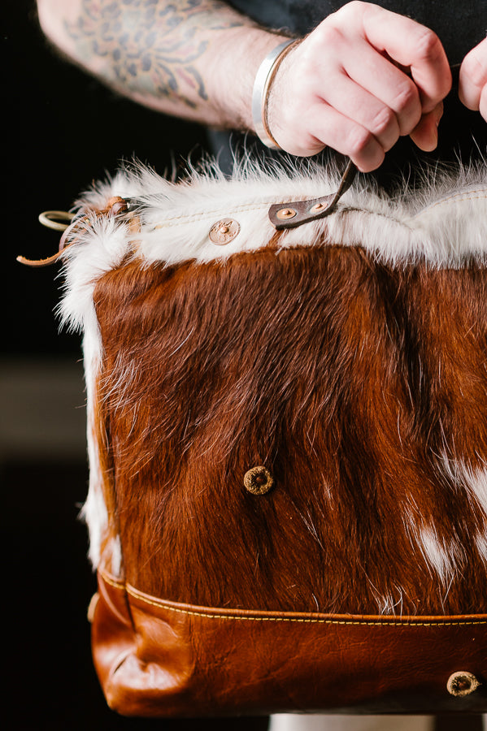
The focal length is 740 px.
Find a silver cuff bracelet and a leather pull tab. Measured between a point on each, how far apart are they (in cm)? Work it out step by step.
Silver cuff bracelet: pixel (264, 91), depth ≈ 48.1 cm
Leather pull tab: pixel (311, 205), depth ≈ 46.0 cm
Gap across the image ≈ 8.4 cm
Depth gap = 48.1 - 46.0 = 2.1 cm
Straight-line distance = √(gap across the image² + depth gap²) = √(8.4² + 2.1²) = 8.7 cm
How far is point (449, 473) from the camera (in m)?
0.45
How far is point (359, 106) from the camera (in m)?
0.42
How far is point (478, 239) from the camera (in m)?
0.44
